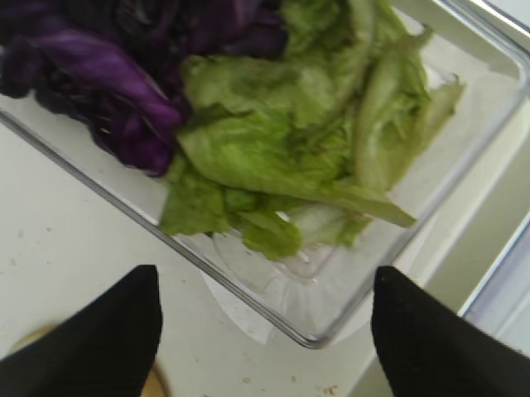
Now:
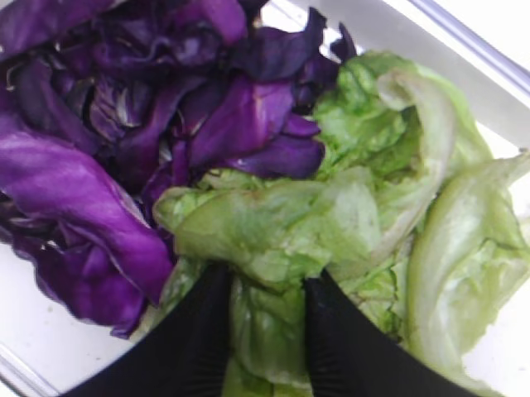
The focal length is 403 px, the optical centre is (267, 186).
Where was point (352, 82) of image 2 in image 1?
out of view
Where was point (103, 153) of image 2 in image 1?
[128, 45]
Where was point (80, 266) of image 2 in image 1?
[121, 129]
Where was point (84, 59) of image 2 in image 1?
out of view
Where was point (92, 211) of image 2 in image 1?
[125, 87]
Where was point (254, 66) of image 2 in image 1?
out of view
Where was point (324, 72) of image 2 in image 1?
out of view
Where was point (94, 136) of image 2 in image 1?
[122, 33]
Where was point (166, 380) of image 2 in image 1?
on the gripper
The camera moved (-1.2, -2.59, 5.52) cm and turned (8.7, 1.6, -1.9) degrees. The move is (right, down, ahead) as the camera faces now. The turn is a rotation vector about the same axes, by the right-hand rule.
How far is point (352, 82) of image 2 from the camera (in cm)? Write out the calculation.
Same point in image 1: out of view, so can't triangulate
Depth by eye ~ 11.7 cm
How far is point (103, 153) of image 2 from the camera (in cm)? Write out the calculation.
Same point in image 1: (128, 45)
Lens distortion: small
Corrected for the turn = (128, 45) rotated by (-8.7, -1.6, 1.9) degrees = (125, 105)
Parallax in y = 105 - 153 = -48 px
Pixels from centre = 105 - 186 = -81 px
Depth = (focal length * move down - pixels from centre * move ahead) / parallax = (403 * (-2.59) - (-81) * 5.52) / (-48) = (-1043.77 - (-447.12)) / (-48) = -596.65 / (-48) = 12.4 cm
